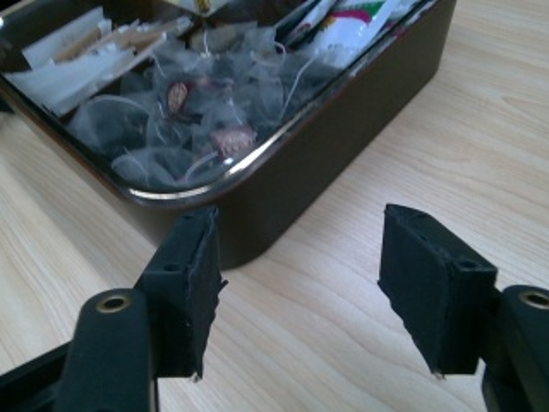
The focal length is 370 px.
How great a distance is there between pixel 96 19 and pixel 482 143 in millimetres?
291

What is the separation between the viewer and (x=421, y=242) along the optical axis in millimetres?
80

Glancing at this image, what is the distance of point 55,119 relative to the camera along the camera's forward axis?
0.20 metres

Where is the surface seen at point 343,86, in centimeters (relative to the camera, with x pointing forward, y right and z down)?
(17.5, 3.2, -5.6)

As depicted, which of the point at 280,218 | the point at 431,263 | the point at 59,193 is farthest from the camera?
the point at 59,193

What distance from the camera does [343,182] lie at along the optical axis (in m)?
0.22

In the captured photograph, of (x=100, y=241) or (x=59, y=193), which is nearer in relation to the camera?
(x=100, y=241)

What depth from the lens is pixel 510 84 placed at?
0.25 m

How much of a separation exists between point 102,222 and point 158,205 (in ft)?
0.33

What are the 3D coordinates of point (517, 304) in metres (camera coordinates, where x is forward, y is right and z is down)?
(0.064, 0.042, 0.017)

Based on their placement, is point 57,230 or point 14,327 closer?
point 14,327

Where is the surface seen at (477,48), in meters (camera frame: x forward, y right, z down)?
(0.275, 0.150, -0.116)

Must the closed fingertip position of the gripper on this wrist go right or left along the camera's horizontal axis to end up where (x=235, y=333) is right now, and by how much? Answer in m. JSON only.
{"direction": "left", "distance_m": 0.026}

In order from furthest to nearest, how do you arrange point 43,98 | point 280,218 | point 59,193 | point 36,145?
point 36,145 > point 59,193 > point 43,98 > point 280,218

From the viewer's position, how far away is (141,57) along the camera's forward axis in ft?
0.75

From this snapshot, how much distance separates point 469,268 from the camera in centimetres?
6.9

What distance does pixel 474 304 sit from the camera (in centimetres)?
7.1

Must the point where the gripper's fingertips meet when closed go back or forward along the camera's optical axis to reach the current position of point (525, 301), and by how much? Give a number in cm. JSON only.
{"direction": "back", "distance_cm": 4.6}

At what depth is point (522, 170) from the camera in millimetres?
211

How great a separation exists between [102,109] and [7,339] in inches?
5.17

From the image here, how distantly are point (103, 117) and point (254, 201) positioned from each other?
10.1cm

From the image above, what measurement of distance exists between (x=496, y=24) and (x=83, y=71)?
0.987 ft

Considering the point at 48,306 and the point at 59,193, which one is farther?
the point at 59,193

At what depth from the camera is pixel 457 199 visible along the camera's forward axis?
0.21 meters

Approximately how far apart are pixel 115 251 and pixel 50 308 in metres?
0.04

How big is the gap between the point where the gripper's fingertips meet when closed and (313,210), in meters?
0.10

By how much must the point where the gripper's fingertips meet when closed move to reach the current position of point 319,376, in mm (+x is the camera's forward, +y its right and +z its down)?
(52, 13, 69)
